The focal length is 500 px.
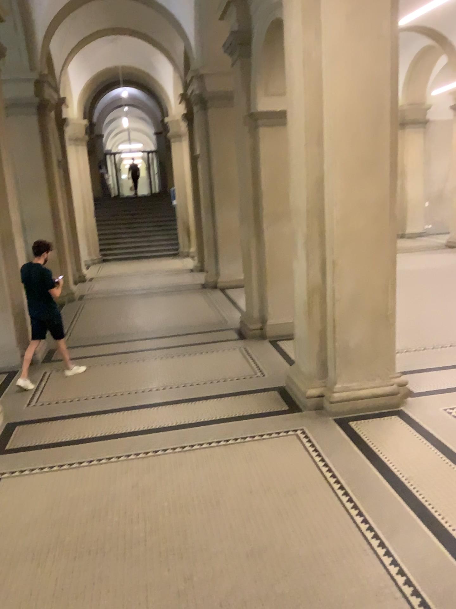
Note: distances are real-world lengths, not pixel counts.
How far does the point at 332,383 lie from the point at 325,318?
0.66 meters

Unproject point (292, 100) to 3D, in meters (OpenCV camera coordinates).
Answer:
(0.59, -1.89, 4.71)

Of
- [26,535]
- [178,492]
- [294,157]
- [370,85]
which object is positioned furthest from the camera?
[294,157]

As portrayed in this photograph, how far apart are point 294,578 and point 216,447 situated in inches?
64.4

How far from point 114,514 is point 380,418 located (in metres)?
2.58

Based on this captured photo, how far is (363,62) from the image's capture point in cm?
434

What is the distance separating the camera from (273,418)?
16.2 ft

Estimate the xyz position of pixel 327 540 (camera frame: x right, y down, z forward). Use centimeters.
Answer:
(63, 151, 321)

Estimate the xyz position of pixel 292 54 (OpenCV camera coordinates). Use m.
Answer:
(0.58, -2.29, 4.66)

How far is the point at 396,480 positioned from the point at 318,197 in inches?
98.6

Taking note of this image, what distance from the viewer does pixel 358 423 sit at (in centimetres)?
473

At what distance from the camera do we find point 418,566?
9.68ft

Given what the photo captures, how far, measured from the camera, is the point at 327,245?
466 centimetres

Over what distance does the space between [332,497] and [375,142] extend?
3027 millimetres

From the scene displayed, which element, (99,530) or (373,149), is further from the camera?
(373,149)

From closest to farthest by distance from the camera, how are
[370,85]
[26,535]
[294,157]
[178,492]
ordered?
[26,535]
[178,492]
[370,85]
[294,157]

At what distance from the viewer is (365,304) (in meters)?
4.86

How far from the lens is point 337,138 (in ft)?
14.7

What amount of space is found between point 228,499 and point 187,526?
0.39m

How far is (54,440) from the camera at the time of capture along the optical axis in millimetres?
4691

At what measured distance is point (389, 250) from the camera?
4.77 m

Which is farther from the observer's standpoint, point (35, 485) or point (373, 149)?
point (373, 149)
